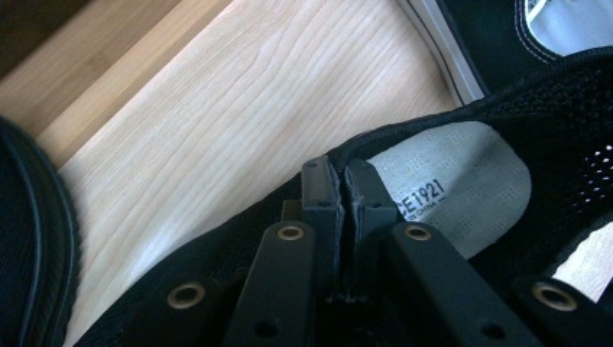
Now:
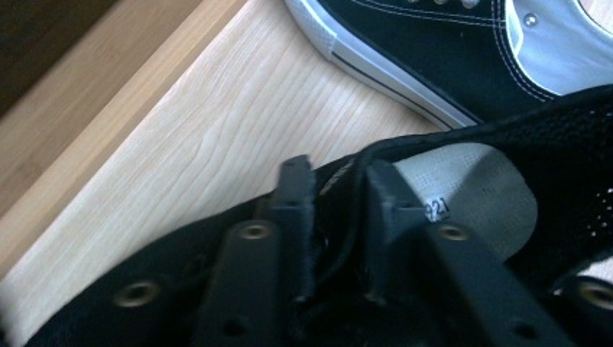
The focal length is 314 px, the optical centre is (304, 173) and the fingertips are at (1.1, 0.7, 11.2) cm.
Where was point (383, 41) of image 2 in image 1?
out of view
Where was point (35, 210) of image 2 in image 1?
[103, 97]
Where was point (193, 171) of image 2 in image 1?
[248, 78]
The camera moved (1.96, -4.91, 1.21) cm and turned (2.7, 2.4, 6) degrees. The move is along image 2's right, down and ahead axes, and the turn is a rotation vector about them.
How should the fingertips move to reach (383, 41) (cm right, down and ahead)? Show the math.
Same point in image 1: out of view, so can't triangulate
Depth by eye ≈ 18.7 cm
Right of the camera = (x - centre x) × depth / focal length = (383 - 304) × 18.7 / 314 = 4.7 cm
Down from the camera = (y - centre y) × depth / focal length = (41 - 173) × 18.7 / 314 = -7.9 cm
From the fingertips = (right, down, depth) - fingertips = (4.7, -7.9, 18.7) - (1.1, 0.7, 11.2) = (3.6, -8.6, 7.5) cm
Between the fingers? no
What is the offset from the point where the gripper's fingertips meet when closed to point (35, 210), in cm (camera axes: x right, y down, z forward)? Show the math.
Same point in image 1: (103, 97)
Lens distortion: small
Corrected for the turn = (103, 97) rotated by (-2.7, -2.4, -6) degrees = (80, 133)
Parallax in y = 133 - 210 = -77 px
Pixels from centre = 133 - 173 = -40 px
Depth = (focal length × move down - pixels from centre × move ahead) / parallax = (314 × (-4.91) - (-40) × 1.21) / (-77) = (-1541.74 - (-48.4)) / (-77) = -1493.34 / (-77) = 19.4 cm
Right of the camera ≈ -16.9 cm
Down from the camera ≈ 2.3 cm
From the fingertips = (right, down, depth) - fingertips = (-16.9, 2.3, 19.4) - (1.1, 0.7, 11.2) = (-18.0, 1.6, 8.2) cm
Between the fingers? no
